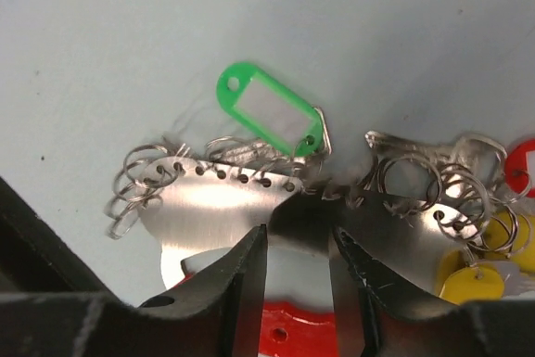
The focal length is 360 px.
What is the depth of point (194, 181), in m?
0.16
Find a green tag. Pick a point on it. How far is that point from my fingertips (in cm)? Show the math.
Where the fingertips would meet: at (298, 234), depth ~ 14.9 cm
Green tag: at (250, 95), depth ~ 14.8 cm
Ahead = object depth - fingertip depth = 14.8 - 14.9 = -0.1 cm
Right of the fingertips ~ -1.9 cm
Down from the fingertips ~ -5.7 cm
Distance = sqrt(ahead**2 + right**2 + down**2) = sqrt((-0.1)**2 + (-1.9)**2 + (-5.7)**2) = 6.0 cm
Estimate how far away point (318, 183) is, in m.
0.15
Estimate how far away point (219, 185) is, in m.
0.16
